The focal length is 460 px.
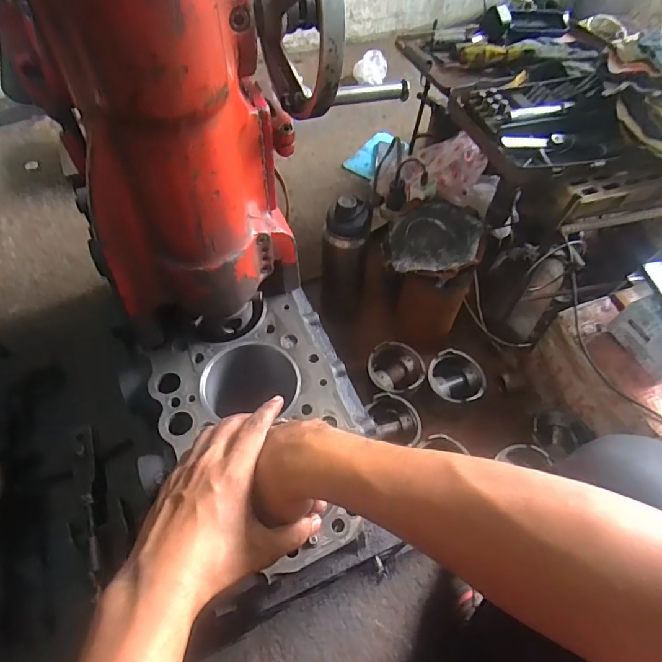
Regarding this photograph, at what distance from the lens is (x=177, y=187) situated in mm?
329

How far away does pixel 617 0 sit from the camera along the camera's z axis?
144.1cm

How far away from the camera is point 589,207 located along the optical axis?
618 mm

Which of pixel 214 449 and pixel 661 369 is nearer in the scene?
pixel 214 449

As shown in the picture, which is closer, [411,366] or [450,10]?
[411,366]

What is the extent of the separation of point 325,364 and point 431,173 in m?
0.615

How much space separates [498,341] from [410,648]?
1.651 feet

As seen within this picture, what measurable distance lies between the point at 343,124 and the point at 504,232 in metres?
0.590

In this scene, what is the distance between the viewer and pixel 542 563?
0.223 meters

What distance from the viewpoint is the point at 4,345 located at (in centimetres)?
74.9

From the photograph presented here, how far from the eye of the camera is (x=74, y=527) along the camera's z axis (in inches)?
25.25

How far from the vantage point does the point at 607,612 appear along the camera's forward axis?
20.6 centimetres

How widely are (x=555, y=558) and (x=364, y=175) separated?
1.057 m

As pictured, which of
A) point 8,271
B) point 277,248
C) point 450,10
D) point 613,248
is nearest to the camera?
point 277,248

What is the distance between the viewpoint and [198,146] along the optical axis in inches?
12.04

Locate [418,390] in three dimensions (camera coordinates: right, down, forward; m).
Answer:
(0.146, 0.099, 0.768)

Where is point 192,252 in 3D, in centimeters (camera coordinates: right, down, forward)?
(-11.5, -6.5, 38.1)

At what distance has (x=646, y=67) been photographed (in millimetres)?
578

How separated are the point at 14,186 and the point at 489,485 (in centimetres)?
123.3

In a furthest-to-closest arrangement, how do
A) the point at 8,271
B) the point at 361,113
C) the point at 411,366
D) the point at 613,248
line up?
the point at 361,113 → the point at 613,248 → the point at 8,271 → the point at 411,366

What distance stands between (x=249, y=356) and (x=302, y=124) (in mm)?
886

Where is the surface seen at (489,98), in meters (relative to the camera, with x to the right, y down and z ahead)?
(0.220, -0.323, 0.636)

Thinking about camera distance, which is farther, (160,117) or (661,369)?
(661,369)
